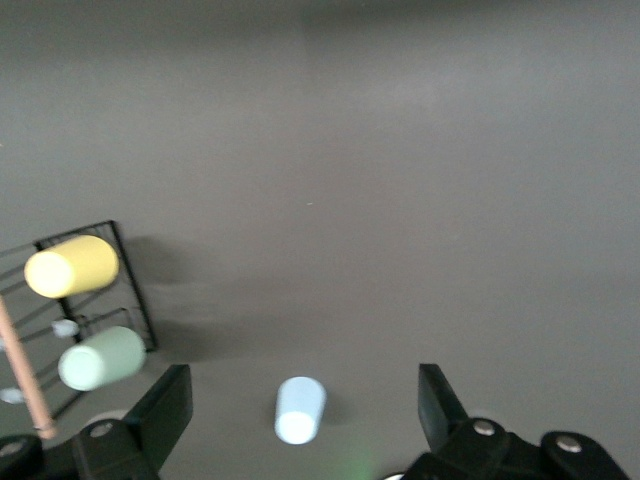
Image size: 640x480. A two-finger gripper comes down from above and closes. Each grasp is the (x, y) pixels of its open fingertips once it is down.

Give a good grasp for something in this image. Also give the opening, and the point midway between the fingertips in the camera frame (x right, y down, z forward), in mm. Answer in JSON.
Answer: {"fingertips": [[42, 244], [79, 300]], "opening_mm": 84, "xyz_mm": [-336, 40, 492]}

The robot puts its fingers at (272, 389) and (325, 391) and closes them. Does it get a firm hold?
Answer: No

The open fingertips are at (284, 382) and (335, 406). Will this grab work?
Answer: No

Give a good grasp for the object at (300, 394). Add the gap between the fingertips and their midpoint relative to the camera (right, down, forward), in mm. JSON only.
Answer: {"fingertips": [[272, 410], [325, 418]], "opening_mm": 82, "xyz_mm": [-37, 269, 599]}

